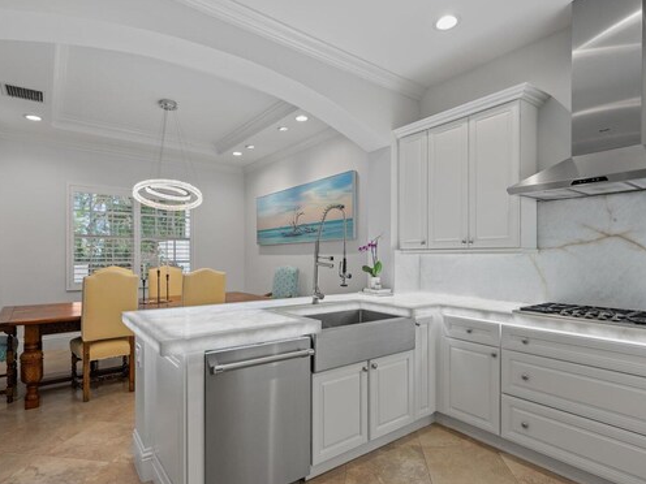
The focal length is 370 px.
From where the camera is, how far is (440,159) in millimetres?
3057

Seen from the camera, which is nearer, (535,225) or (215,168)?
(535,225)

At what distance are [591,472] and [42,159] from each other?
622 centimetres

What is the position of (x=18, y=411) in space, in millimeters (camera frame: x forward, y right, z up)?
(2864, -2460, -1375)

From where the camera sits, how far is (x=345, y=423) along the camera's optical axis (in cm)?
209

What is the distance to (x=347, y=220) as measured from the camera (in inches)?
175

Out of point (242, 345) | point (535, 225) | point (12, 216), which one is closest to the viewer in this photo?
point (242, 345)

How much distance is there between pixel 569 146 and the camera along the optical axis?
262 cm

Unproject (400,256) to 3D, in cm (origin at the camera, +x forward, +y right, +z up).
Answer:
(340, 69, -14)

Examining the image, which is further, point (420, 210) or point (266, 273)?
point (266, 273)

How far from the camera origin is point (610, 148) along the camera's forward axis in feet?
7.26

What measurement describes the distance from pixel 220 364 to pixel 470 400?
1.80m

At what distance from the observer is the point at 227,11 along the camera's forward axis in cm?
235

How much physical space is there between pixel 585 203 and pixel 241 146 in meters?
4.09

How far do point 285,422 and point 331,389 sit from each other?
33 centimetres

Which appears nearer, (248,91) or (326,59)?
(326,59)

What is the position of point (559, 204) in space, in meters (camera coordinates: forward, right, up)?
(2.68, 1.64, 0.25)

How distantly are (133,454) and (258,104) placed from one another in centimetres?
342

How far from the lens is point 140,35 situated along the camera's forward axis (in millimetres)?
2127

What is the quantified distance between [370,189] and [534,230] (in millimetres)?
1422

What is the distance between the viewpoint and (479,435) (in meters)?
2.53

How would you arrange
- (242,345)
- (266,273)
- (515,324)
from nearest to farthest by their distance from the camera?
1. (242,345)
2. (515,324)
3. (266,273)

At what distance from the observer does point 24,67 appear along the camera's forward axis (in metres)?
3.13
